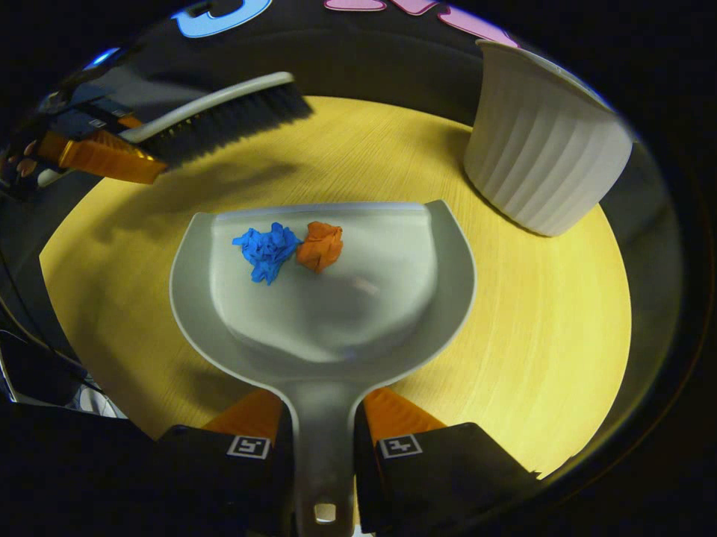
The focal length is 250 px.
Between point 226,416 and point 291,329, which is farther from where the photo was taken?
point 291,329

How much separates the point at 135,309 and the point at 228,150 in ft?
0.96

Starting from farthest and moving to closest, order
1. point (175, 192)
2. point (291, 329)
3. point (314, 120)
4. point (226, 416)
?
point (314, 120)
point (175, 192)
point (291, 329)
point (226, 416)

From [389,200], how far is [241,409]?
0.23 meters

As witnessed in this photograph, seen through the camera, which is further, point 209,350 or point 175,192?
point 175,192

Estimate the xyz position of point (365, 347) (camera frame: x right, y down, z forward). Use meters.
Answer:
(0.006, 0.060, 0.153)

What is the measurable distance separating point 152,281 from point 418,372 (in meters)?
0.26

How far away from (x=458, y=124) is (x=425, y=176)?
0.28m

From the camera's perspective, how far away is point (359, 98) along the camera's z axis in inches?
16.56

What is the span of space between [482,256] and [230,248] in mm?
226

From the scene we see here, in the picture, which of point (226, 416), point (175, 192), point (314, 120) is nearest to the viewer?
point (226, 416)

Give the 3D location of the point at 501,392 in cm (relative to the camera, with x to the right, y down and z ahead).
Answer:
(12.1, 10.9, 14.2)

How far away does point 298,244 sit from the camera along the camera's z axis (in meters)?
0.18

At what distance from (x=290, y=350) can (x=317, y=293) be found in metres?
0.05

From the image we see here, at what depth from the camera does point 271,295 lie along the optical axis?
0.17m

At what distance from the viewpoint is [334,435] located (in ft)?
0.26

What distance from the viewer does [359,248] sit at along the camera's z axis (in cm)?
18.2

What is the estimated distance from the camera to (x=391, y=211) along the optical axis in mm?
187

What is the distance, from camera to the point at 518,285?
0.633ft

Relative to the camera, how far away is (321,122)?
0.34m

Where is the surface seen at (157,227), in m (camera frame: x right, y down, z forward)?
(-0.234, -0.058, 0.205)

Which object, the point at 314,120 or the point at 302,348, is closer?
the point at 302,348

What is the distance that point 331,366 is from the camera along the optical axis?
5.53 inches
